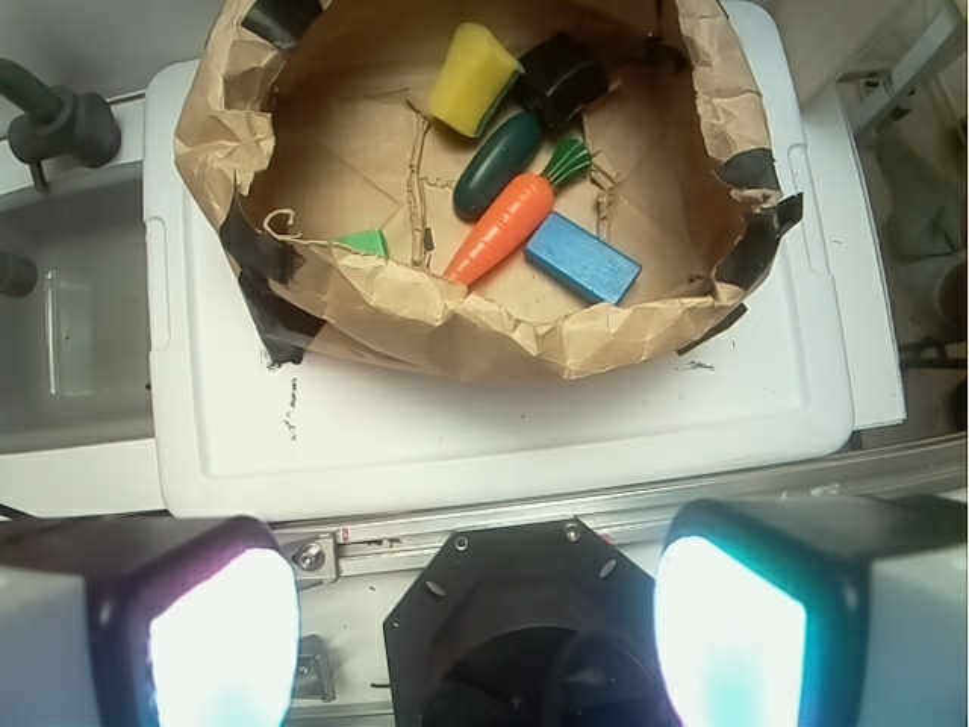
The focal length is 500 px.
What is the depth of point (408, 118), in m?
0.308
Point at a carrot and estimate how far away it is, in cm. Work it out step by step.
Location: (523, 205)
Edge pixels: (498, 197), (535, 229)
Span in the image = √((535 - 498)² + (229 - 197)²) = 49 px
Real span ≈ 2.8 cm
Distance from the camera = focal length × real span / span in the image = 500 × 2.8 / 49 = 28.6 cm
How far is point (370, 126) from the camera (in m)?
0.309
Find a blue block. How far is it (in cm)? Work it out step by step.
Location: (573, 256)
Edge pixels: (535, 232), (625, 290)
Span in the image = √((625 - 535)² + (290 - 232)²) = 107 px
Real span ≈ 6.1 cm
Distance from the camera = focal length × real span / span in the image = 500 × 6.1 / 107 = 28.5 cm
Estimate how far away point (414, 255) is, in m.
0.299
